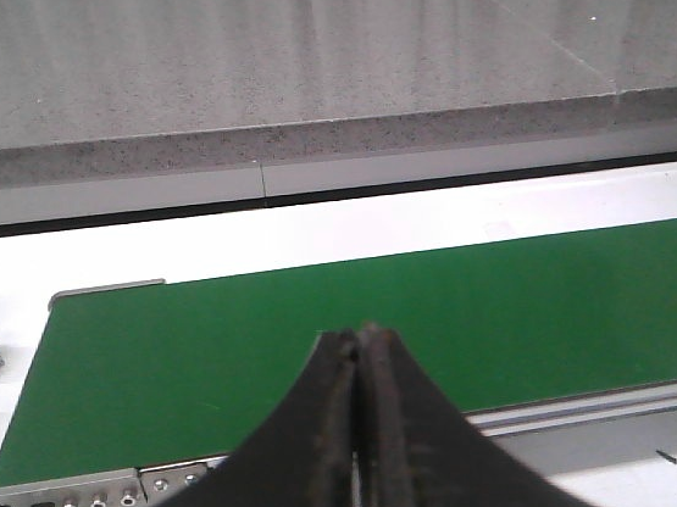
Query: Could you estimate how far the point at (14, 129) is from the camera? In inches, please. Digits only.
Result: 23.2
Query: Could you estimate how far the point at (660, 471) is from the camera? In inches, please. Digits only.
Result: 14.6
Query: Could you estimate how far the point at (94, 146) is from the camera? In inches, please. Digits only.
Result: 22.4
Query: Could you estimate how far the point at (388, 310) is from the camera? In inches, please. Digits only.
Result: 15.9
